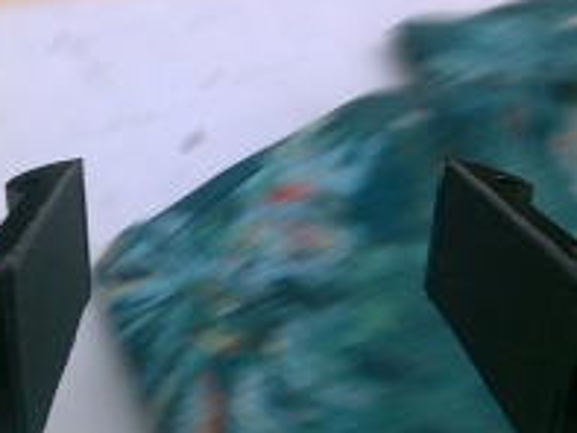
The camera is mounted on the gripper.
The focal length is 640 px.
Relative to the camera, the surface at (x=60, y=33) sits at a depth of 8 in.
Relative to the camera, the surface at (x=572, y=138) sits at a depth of 9 in.
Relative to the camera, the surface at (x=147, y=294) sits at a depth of 6 in.
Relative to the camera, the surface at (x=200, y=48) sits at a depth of 9 in.
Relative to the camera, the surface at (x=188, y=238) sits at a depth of 6 in.
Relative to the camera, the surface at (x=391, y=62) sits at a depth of 9 in.
